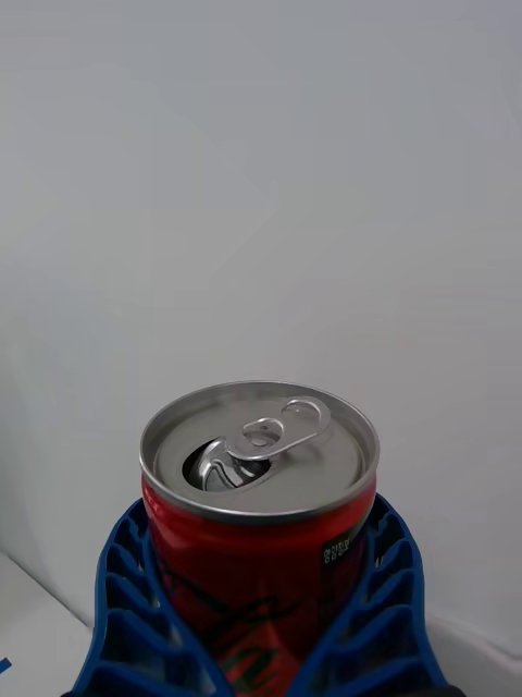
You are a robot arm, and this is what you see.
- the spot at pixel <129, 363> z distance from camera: 0.364 meters.
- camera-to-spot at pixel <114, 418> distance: 0.401 meters.
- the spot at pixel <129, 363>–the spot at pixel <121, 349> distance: 0.015 meters.
